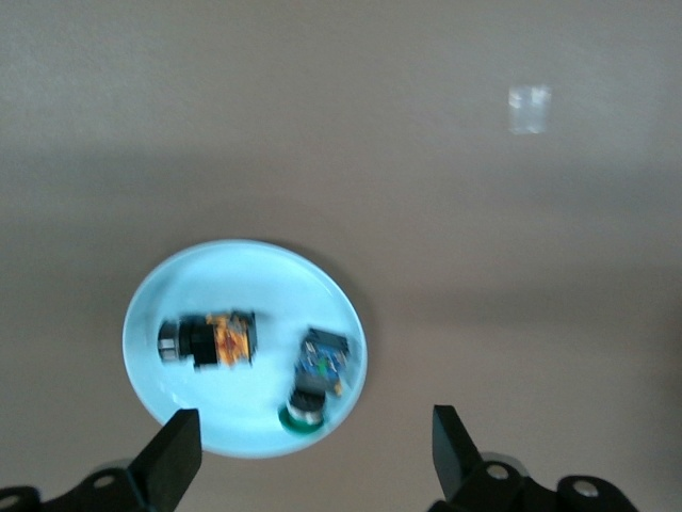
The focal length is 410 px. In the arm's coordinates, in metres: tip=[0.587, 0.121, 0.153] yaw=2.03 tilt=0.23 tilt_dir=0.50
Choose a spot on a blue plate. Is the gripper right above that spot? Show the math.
Blue plate: pixel (259, 277)
Where the gripper would land: (327, 283)
Error right in the picture ≈ -0.052 m
Error up in the picture ≈ 0.000 m
Picture right, in the arm's axes = (cos(yaw), sin(yaw)) = (cos(2.03), sin(2.03)) = (-0.443, 0.896)
Picture up, in the arm's axes = (-sin(yaw), cos(yaw)) = (-0.896, -0.443)
Move = error right · picture right + error up · picture up = -0.052 · (-0.443, 0.896) + 0.000 · (-0.896, -0.443) = (0.023, -0.047) m
New position = tip + move = (0.587, 0.121) + (0.023, -0.047) = (0.610, 0.074) m
Length of the move = √(0.023² + (-0.047)²) = 0.052 m
Lined up (within 0.02 m)? 0.052 ≥ 0.02, so no
